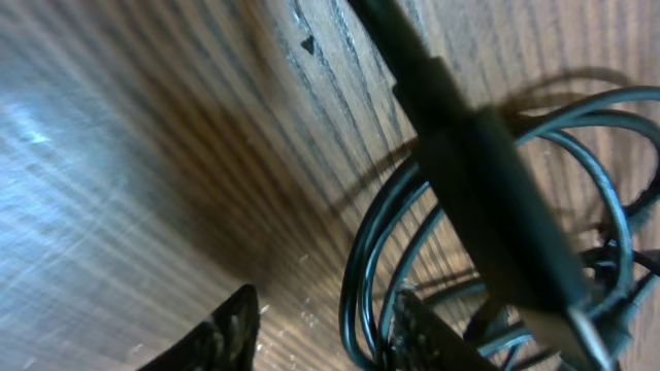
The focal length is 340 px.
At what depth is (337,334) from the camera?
0.432ft

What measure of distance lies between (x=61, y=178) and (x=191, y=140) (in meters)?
0.027

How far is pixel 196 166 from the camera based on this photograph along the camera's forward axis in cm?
7.7

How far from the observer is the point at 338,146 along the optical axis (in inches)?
3.48

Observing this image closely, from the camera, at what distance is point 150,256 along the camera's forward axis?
0.084m

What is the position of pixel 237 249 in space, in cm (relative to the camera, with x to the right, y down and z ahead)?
(-2.6, 1.8, 9.3)

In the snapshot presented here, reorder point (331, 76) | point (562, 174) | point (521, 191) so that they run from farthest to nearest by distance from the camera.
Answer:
point (562, 174) > point (331, 76) > point (521, 191)

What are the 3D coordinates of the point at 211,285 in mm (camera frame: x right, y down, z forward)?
(-34, 29, 97)

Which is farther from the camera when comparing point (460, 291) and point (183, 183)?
point (460, 291)

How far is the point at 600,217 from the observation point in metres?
0.160

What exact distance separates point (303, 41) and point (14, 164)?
0.062 metres

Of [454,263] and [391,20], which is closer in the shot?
[391,20]

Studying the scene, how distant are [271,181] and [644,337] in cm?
40.6

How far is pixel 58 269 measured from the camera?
78mm

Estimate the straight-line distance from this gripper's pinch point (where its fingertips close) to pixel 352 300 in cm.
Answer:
1.7

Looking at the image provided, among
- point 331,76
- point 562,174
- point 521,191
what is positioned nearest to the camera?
point 521,191

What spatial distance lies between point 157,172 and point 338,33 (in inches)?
2.00

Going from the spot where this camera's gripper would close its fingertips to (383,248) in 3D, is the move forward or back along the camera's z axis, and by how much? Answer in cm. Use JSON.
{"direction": "forward", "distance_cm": 2.0}

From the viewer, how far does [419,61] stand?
7.6 centimetres

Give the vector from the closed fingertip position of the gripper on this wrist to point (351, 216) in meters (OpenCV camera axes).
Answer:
(0.007, -0.024, 0.007)

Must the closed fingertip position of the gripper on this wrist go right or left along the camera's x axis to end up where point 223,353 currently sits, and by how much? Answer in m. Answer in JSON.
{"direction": "left", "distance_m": 0.020}

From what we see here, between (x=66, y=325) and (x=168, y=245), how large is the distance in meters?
0.034

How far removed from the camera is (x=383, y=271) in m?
0.121

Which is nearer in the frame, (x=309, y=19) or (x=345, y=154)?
(x=309, y=19)

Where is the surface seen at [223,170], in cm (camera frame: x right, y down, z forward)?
(-2.6, -0.4, 8.0)

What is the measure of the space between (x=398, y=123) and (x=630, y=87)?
3.39 inches

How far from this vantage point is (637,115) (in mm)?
118
